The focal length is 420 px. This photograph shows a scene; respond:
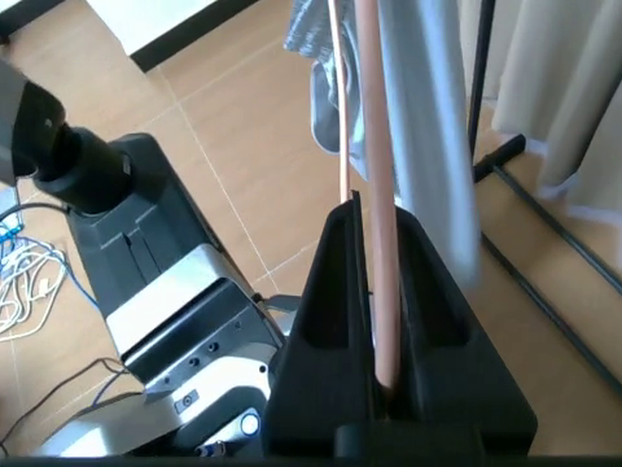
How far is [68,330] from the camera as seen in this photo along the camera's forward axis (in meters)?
1.344

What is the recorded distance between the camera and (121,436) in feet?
1.238

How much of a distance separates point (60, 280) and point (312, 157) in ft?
2.988

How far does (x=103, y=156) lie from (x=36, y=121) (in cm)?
8.2

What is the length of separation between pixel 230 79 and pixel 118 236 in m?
1.219

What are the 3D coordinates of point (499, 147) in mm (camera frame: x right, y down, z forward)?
(516, -236, 1122)

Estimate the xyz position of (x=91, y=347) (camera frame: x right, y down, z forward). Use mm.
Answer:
(-647, 336, 1293)

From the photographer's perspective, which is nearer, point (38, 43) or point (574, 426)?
point (574, 426)

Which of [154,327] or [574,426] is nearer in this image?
[154,327]

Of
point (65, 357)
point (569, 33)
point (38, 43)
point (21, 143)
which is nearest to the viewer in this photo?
point (21, 143)

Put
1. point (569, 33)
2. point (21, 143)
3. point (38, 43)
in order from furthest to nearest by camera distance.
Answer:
point (38, 43), point (569, 33), point (21, 143)

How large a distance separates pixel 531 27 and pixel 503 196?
0.418 meters

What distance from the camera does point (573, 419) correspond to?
867 mm

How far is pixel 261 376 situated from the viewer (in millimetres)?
404

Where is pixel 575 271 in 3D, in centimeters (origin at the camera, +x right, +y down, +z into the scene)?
(63.0, 9.1, 95.9)

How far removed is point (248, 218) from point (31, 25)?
1783 millimetres

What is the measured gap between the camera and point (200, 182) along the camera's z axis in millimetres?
1478

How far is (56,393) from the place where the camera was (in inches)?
50.51

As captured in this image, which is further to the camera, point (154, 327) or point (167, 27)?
point (167, 27)

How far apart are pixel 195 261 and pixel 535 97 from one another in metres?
0.826

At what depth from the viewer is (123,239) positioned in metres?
0.510

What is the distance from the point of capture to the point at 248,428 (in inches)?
16.08

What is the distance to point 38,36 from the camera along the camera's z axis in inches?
84.83
